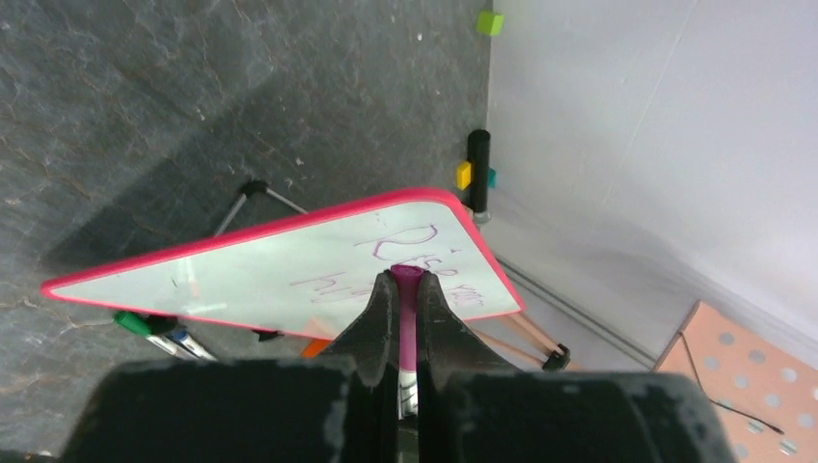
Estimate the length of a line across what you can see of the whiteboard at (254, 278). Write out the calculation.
Actual span ≈ 30.9 cm
Edges: (81, 302), (487, 247)
Span in the image = √((487 - 81)² + (302 - 247)²) = 410 px
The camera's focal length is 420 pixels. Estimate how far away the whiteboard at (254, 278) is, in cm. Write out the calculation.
Depth = focal length × actual span / span in the image = 420 × 30.9 / 410 = 31.7 cm
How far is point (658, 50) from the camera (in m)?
0.469
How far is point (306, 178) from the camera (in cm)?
46.0
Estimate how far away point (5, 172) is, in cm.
25.4
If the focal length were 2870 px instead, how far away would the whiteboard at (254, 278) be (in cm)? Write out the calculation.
Depth = focal length × actual span / span in the image = 2870 × 30.9 / 410 = 216.3 cm
